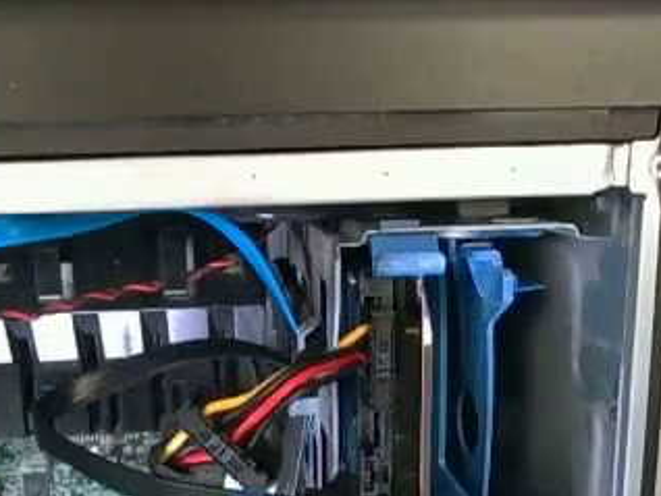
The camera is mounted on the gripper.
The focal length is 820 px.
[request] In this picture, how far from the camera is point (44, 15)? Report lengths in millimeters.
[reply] About 167 mm.
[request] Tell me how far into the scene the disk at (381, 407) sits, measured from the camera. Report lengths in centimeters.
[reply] Close to 19.6 cm.
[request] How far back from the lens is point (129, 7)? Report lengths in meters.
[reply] That's 0.170 m.
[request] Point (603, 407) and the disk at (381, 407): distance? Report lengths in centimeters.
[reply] About 6.3 cm apart.
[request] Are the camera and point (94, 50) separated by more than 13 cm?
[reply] Yes.
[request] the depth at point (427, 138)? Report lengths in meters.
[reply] Depth: 0.180 m.
